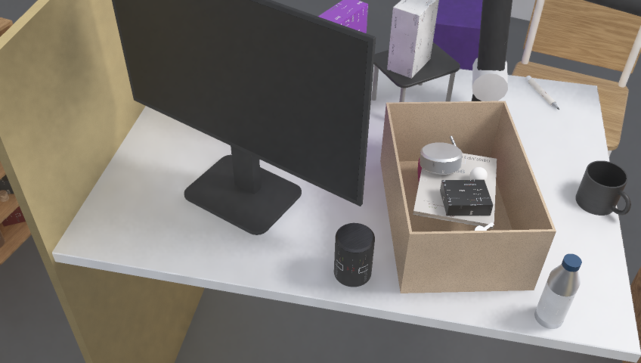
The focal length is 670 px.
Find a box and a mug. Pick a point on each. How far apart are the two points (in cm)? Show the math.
Box: at (466, 197), depth ~ 127.9 cm
Mug: at (600, 194), depth ~ 141.5 cm
Gap across the image ~ 31.2 cm
Depth gap = 141.5 - 127.9 = 13.6 cm
Total distance = sqrt(gap across the image**2 + depth gap**2) = sqrt(31.2**2 + 13.6**2) = 34.0 cm
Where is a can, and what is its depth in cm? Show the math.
Location: (441, 158)
Edges: (420, 157), (461, 160)
Size in pixels = sqrt((461 - 420)**2 + (160 - 157)**2) = 41 px
True size ~ 8.1 cm
Distance from the camera = focal length * true size / size in pixels = 670 * 8.1 / 41 = 132.4 cm
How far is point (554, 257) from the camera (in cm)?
136.6
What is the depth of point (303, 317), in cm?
238.9
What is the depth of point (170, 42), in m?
1.309
